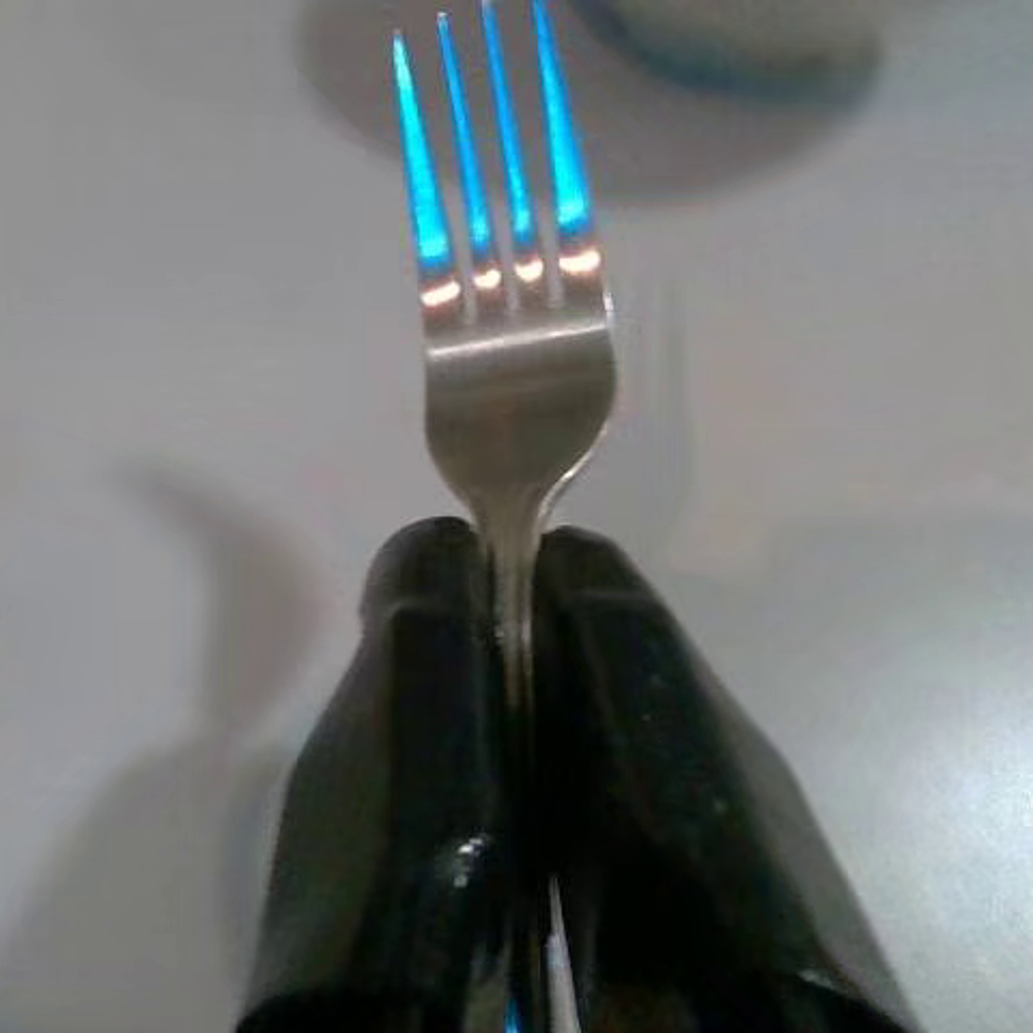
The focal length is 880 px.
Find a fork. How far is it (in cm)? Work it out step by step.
Position in the image: (517, 332)
Endpoints: (428, 403), (614, 386)
Apparent size = sqrt((614 - 428)**2 + (403 - 386)**2) = 187 px
Physical size ~ 2.3 cm
Depth = focal length * physical size / apparent size = 880 * 2.3 / 187 = 10.8 cm
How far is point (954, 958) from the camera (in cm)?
12.8
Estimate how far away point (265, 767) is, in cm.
15.0
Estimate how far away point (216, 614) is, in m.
0.164
